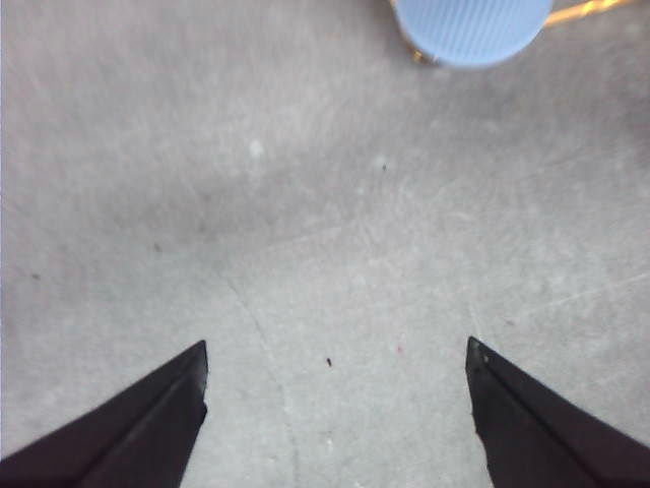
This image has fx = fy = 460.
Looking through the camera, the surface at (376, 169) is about 11.3 inches away.
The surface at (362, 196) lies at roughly 11.3 inches from the camera.
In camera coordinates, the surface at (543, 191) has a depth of 11.4 inches.
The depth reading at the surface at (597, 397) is 11.2 inches.
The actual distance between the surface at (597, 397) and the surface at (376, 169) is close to 7.7 inches.
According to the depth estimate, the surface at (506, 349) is 11.2 inches from the camera.
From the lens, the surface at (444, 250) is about 11.3 inches away.
